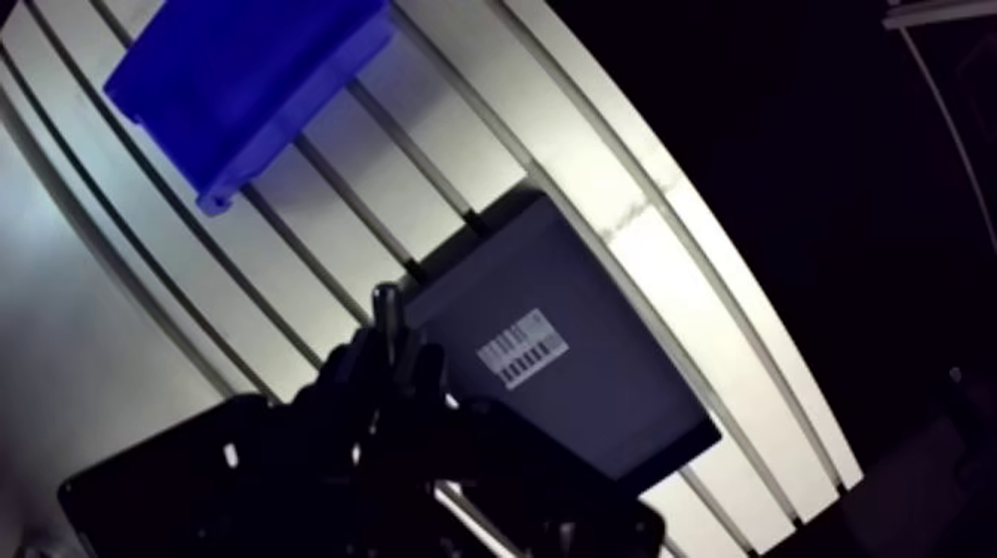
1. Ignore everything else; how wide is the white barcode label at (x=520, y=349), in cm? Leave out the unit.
3.6
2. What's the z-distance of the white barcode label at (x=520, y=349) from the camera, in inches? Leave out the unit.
14.7
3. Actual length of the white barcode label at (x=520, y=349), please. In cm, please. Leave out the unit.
5.1
